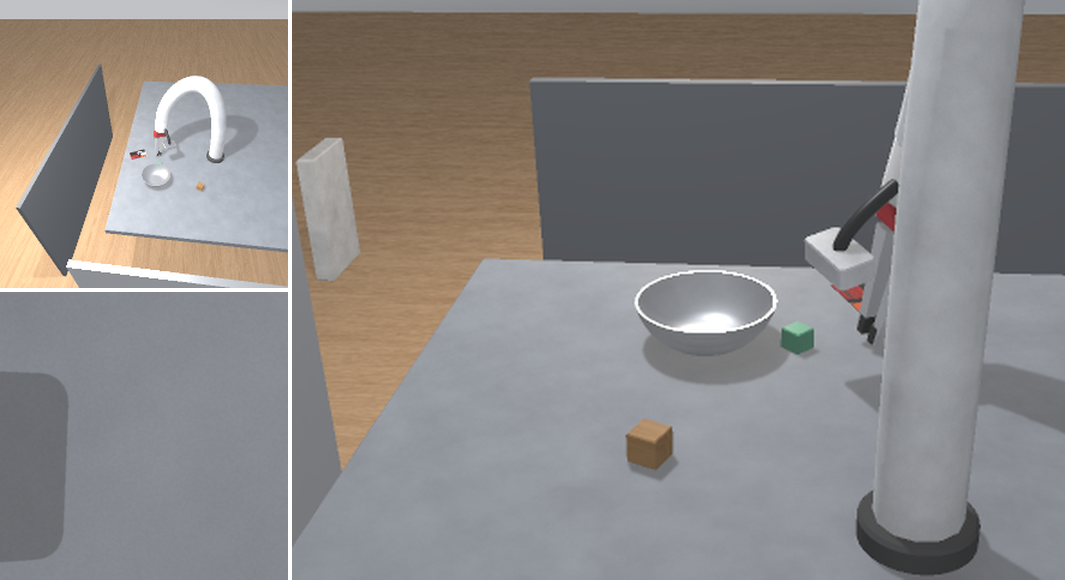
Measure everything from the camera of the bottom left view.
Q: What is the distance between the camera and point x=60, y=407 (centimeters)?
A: It's 10.6 centimeters away.
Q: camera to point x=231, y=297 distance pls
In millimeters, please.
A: 102 millimeters or so.
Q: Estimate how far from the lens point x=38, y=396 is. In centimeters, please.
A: About 10.6 centimeters from the camera.
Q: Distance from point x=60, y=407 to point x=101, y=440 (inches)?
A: Roughly 0.5 inches.
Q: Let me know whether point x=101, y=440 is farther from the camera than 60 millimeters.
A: Yes.
